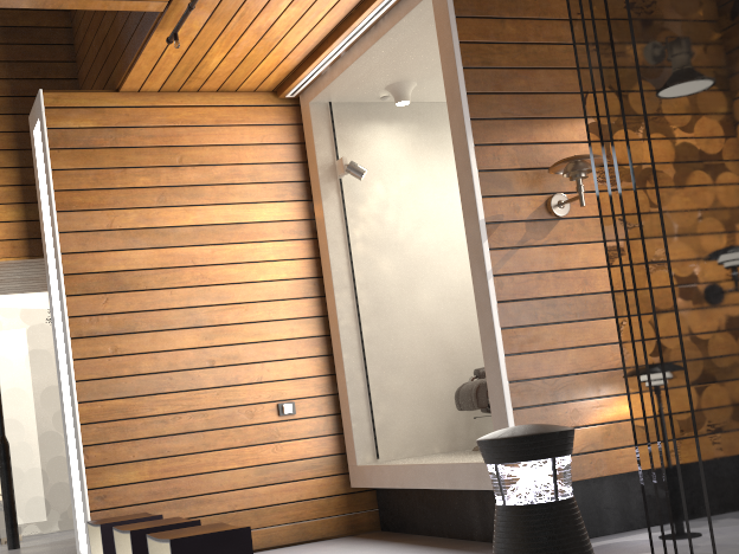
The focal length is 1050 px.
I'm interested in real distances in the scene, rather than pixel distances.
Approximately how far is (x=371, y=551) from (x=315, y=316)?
5.73ft

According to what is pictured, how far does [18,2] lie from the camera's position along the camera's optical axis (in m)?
5.27

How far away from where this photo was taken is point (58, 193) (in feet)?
21.3

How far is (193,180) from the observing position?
22.6 ft

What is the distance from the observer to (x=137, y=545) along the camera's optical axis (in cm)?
474

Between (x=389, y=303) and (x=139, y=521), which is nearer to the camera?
(x=139, y=521)

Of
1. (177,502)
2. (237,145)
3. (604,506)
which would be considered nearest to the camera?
(604,506)

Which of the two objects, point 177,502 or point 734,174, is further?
point 177,502

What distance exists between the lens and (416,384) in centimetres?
711

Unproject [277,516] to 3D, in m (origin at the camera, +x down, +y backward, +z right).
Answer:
(1.56, -6.72, -0.59)

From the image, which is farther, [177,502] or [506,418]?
[177,502]

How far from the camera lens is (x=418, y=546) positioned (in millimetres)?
5991

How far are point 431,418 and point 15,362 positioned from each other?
5016 millimetres

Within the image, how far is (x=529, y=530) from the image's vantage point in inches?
110

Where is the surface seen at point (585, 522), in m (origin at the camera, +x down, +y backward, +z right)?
(1.28, -5.48, 1.12)

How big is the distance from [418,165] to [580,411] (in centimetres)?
262

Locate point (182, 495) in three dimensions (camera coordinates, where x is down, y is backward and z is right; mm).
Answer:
(1377, -6482, -1174)

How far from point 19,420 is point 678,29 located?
8717 millimetres

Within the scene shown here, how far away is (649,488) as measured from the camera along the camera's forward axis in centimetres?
275

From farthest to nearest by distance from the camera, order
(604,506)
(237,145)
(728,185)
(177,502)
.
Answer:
(237,145)
(177,502)
(604,506)
(728,185)

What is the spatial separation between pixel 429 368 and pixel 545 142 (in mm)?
2125

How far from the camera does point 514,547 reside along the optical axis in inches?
110

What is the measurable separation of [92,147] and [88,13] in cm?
127
